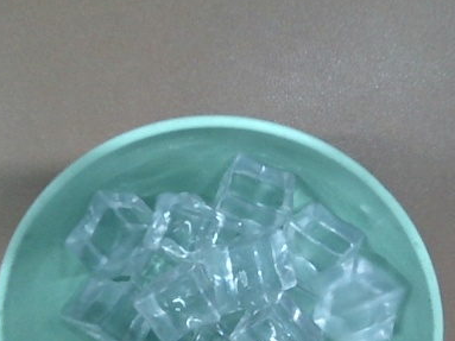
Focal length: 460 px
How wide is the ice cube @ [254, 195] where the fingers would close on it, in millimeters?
25 mm
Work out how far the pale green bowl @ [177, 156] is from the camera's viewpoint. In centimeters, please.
14.4 cm
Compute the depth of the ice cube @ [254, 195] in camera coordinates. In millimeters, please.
156 mm
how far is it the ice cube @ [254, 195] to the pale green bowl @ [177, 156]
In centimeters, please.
2.9 cm
